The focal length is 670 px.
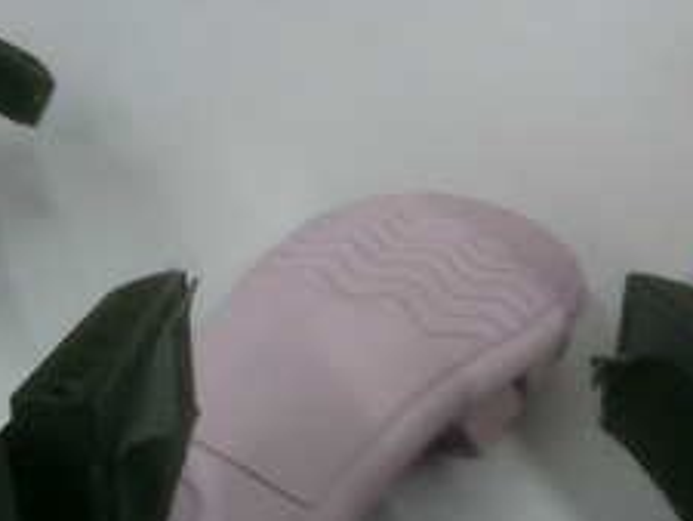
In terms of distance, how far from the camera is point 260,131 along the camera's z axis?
26.6cm

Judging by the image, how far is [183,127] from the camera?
0.267m

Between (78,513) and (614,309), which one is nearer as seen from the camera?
(78,513)

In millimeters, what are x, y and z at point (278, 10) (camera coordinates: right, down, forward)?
(-32, -119, 321)

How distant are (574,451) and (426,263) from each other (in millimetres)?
68

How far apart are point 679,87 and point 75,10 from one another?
0.910 feet

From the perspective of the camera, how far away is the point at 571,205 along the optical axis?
238mm

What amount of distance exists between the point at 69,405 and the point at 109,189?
0.636 ft

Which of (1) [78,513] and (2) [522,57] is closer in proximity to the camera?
(1) [78,513]

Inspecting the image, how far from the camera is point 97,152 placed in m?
0.258

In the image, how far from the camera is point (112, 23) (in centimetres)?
31.5

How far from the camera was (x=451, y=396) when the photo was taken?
13.6 cm

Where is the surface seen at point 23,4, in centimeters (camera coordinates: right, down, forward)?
(-15.9, -12.6, 32.7)

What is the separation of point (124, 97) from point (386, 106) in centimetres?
10.9

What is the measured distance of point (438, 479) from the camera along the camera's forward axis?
175 mm

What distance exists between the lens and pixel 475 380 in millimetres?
139

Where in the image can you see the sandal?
[368,346]
